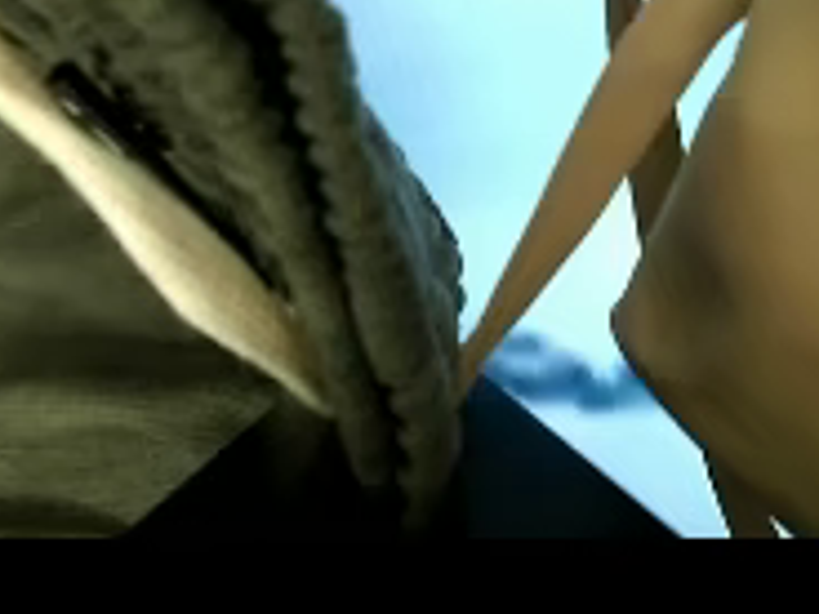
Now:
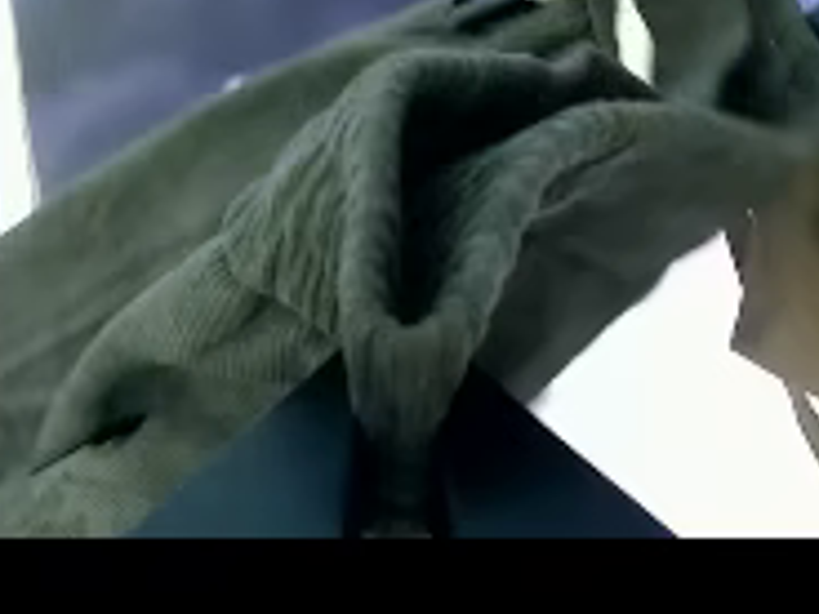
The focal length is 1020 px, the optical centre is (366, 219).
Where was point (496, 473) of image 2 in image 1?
on the gripper
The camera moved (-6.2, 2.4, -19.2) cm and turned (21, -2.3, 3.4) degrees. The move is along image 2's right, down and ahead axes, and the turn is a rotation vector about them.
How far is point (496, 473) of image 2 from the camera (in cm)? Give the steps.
In image 1: it moves with the camera, so can't triangulate
Depth by eye ≈ 13.7 cm
